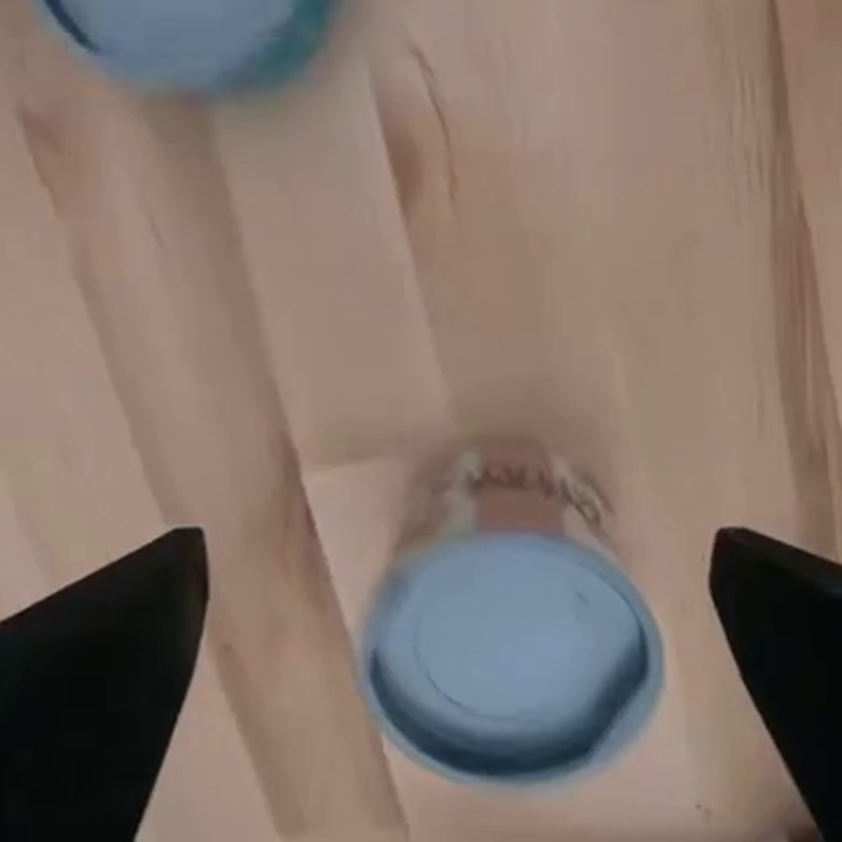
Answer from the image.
how far ahead along the gripper direction is the small can at <511, 660>
In cm, please. Answer: 4.2
What left-right shift would put the TCP in line with the small can at <511, 660> (cm)? Positive means right. Answer: 1.4
